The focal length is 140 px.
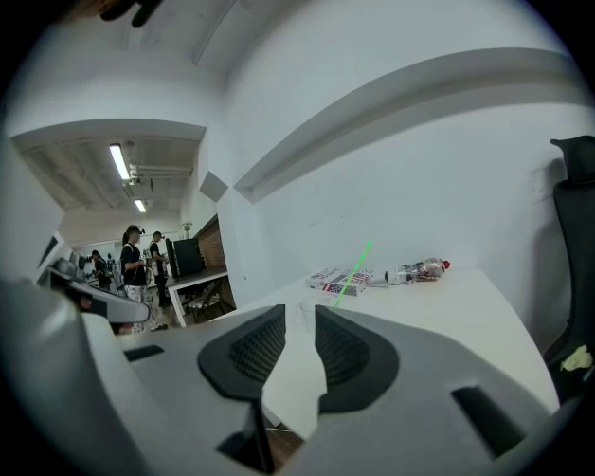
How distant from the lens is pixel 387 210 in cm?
51.6

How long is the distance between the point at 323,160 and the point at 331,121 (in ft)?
0.629

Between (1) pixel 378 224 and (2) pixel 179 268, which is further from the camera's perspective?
(2) pixel 179 268

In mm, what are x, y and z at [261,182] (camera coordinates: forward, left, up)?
(1050, 283, 430)

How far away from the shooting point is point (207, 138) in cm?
95.3

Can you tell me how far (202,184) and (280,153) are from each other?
2.720ft

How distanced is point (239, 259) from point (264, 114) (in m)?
1.016

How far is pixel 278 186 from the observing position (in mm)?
926

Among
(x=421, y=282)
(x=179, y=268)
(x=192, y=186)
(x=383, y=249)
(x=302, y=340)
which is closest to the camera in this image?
(x=302, y=340)

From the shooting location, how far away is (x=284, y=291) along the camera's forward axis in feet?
2.081

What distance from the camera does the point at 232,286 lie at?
1294 millimetres

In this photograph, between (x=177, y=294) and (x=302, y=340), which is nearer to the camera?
(x=302, y=340)

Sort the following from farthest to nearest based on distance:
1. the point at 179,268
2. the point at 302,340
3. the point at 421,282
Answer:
the point at 179,268, the point at 421,282, the point at 302,340

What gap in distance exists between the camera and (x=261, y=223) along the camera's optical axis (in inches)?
43.62

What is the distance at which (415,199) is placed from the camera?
1.429 feet

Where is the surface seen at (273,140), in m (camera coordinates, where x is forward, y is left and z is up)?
(0.674, 0.130, 0.519)

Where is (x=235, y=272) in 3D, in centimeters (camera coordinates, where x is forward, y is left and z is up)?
(116.3, 53.6, -29.9)

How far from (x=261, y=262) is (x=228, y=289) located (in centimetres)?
97.4

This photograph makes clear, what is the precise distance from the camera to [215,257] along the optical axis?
2223 mm

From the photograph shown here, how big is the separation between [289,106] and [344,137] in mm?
321

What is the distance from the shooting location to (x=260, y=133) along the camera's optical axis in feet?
2.431

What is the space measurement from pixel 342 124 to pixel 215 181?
3.264ft

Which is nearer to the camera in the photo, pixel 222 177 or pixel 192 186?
pixel 222 177
